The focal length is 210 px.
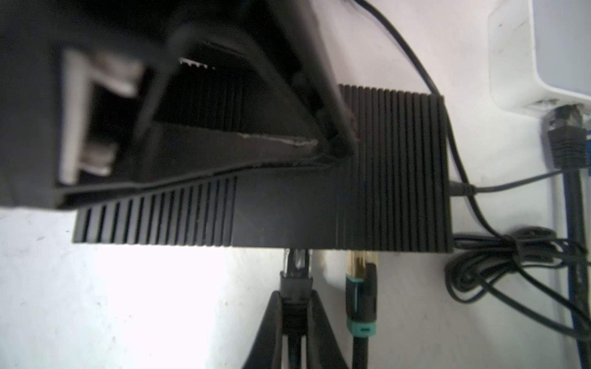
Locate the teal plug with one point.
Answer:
(361, 307)

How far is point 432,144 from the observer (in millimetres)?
90

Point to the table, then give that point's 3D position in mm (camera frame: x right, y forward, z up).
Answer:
(128, 303), at (-73, 91, -50)

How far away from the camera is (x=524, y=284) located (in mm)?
118

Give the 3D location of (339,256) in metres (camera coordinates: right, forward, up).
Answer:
(0.023, 0.106, -0.036)

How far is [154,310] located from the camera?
0.301ft

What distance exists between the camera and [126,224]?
0.233ft

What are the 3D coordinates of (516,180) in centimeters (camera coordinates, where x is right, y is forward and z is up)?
(13.6, 12.7, 0.0)

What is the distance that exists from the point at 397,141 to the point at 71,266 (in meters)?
0.149

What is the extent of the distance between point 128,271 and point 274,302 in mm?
67

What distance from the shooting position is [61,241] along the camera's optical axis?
9.0 cm

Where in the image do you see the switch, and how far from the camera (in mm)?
(393, 166), 86 mm

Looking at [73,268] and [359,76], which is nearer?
[73,268]

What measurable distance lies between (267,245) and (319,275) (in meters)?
0.041

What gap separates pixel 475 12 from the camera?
140 mm

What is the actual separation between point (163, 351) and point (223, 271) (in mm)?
39

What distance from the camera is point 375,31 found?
12.7 centimetres

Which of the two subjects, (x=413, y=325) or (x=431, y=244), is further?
(x=413, y=325)

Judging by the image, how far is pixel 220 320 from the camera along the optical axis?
0.311 feet

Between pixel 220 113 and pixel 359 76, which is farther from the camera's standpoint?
pixel 359 76
